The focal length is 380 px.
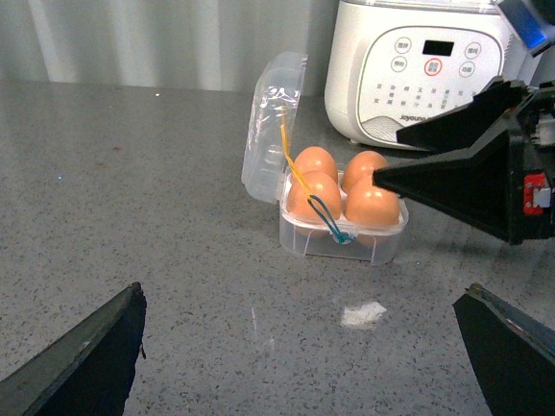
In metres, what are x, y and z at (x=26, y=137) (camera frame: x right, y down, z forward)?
(-0.330, -0.092, 0.492)

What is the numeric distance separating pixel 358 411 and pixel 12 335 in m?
0.209

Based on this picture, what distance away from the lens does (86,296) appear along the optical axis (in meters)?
0.257

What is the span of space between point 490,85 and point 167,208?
27.9cm

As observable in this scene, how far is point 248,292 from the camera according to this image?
0.270 meters

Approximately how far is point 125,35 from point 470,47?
1.842 feet

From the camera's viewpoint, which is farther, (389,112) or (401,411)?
(389,112)

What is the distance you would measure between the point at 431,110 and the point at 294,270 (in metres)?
0.278

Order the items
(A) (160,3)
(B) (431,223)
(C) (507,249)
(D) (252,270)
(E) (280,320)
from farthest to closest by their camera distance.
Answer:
(A) (160,3), (B) (431,223), (C) (507,249), (D) (252,270), (E) (280,320)

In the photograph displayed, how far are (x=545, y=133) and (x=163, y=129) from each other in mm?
460

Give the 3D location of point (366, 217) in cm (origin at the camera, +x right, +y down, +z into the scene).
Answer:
(6.7, 0.7, 29.2)

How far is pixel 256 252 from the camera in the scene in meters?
0.311

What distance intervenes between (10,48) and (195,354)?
0.745 meters

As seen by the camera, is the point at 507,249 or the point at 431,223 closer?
the point at 507,249

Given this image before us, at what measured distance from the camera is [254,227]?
0.341 m

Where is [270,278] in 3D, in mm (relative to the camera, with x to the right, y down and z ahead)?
(-5, 52, 285)

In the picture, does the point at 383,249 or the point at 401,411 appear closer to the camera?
the point at 401,411

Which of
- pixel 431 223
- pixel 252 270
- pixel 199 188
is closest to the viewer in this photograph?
pixel 252 270

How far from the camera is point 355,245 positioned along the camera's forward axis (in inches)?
11.74

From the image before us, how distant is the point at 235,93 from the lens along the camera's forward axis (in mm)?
721

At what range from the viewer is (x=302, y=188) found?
289 millimetres

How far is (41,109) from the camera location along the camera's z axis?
0.593 metres

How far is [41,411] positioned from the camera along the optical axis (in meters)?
0.059
